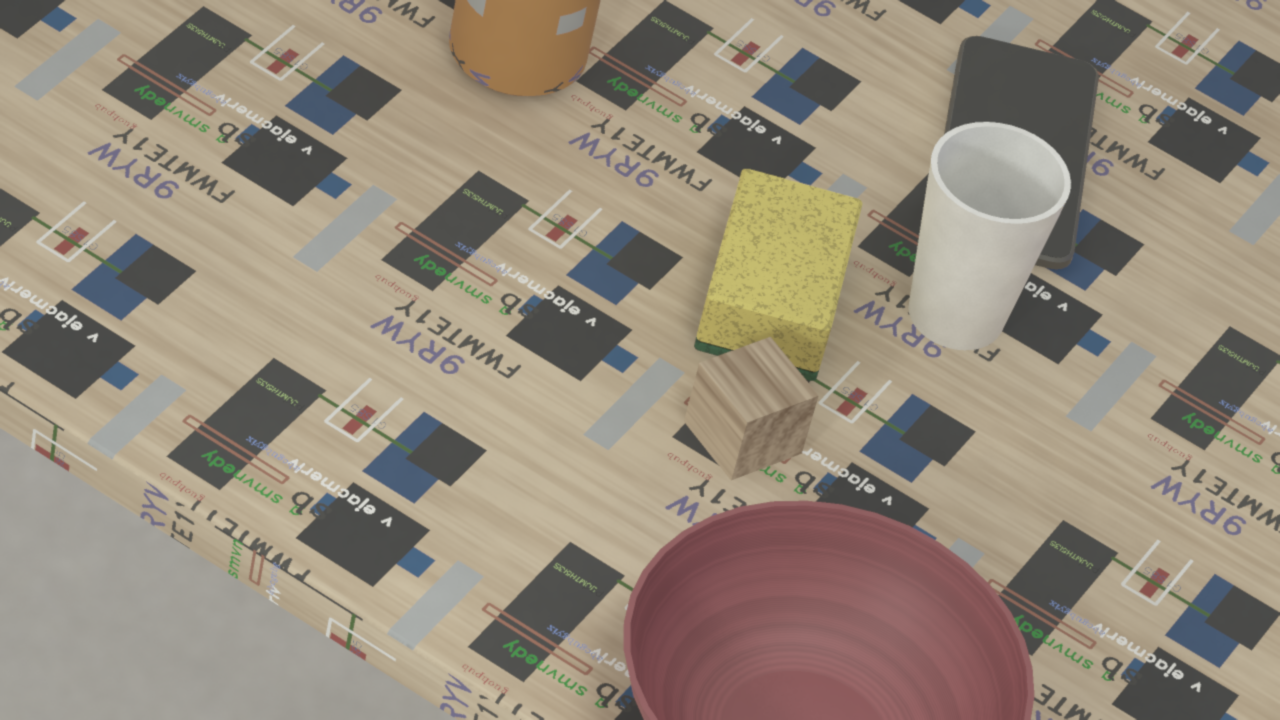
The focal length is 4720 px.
measured depth of the block at [750, 408]: 2.22 meters
measured depth of the point at [982, 288]: 2.29 meters
measured depth of the cup at [982, 230]: 2.26 meters
measured depth of the point at [434, 458]: 2.22 meters
